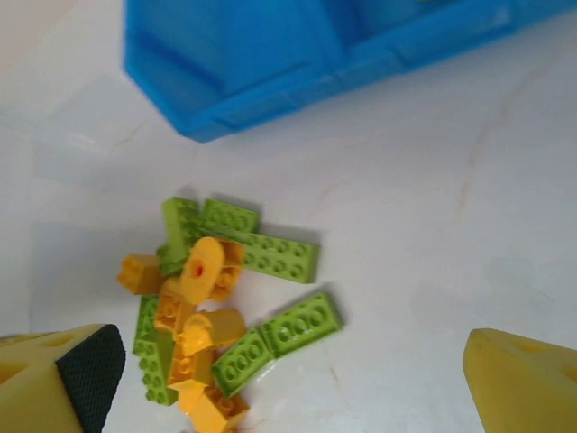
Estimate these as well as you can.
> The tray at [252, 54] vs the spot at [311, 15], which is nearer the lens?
the spot at [311, 15]
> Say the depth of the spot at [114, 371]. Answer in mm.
91 millimetres
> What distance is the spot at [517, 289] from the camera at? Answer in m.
0.220 metres
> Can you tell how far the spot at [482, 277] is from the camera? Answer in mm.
230 millimetres
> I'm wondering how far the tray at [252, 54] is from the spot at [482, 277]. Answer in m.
0.289 metres
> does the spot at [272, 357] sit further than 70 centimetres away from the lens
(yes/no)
no
